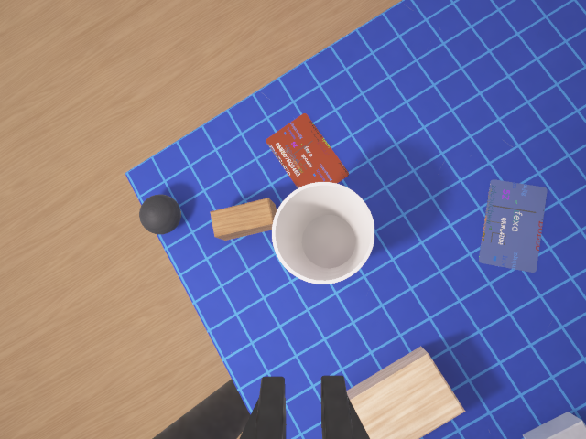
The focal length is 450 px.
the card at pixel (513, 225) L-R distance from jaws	21 centimetres right
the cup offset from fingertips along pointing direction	33 centimetres
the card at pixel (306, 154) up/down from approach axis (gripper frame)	3 centimetres up
